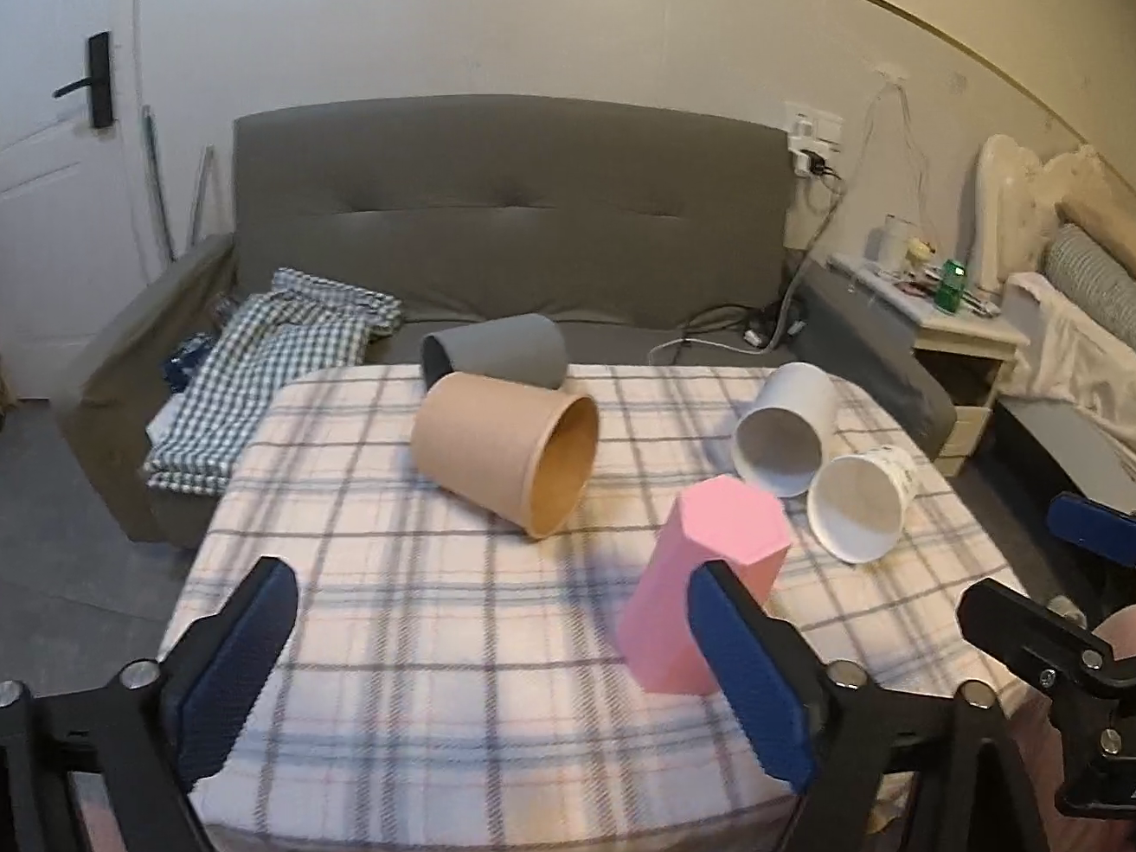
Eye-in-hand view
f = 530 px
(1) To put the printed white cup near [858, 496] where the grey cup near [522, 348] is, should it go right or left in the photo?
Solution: Left.
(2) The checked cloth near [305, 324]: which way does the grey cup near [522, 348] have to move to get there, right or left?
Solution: Left.
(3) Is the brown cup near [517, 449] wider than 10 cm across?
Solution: No.
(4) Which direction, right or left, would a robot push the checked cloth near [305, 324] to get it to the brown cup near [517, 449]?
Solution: Right.
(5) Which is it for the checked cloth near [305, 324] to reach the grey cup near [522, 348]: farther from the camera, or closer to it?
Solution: Closer.
